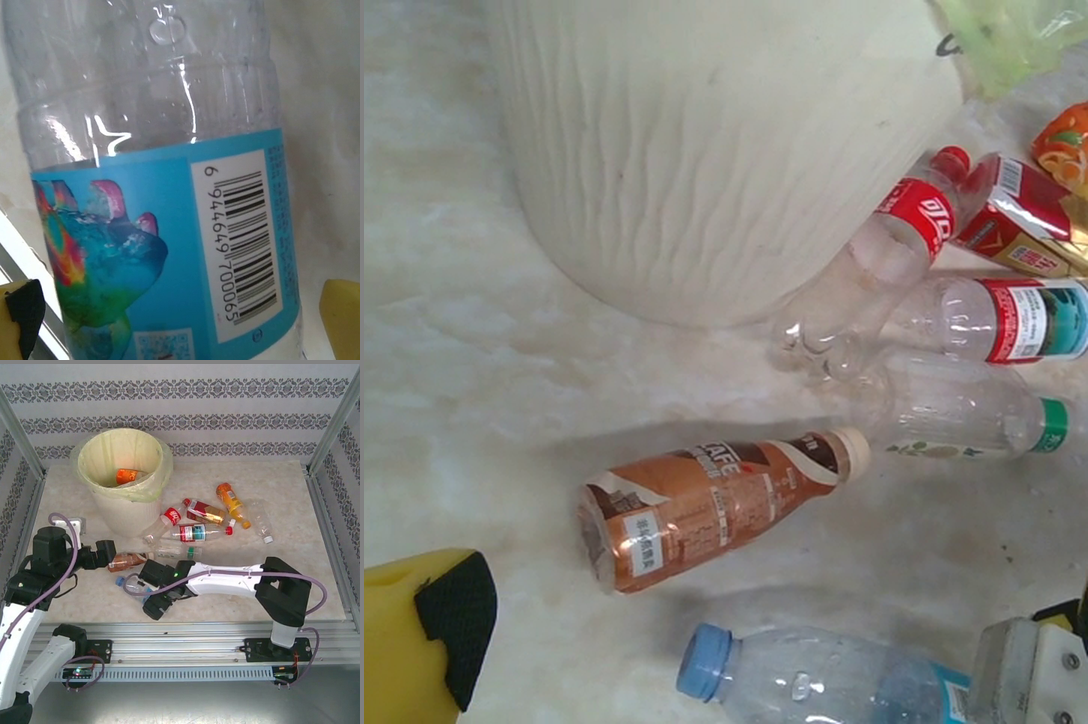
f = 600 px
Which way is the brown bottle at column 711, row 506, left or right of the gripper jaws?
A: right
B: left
B
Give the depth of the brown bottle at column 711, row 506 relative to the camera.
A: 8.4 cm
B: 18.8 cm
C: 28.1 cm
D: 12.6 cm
C
